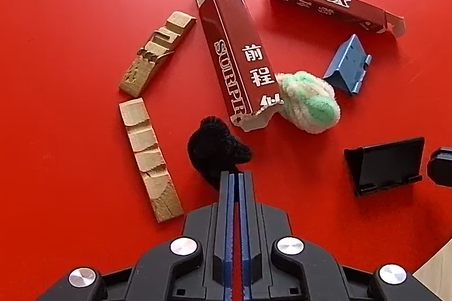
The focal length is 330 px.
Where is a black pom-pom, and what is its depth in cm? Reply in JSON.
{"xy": [216, 149], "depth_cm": 12.1}
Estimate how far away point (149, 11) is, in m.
0.179
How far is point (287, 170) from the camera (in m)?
0.146
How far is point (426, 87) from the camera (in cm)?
18.4
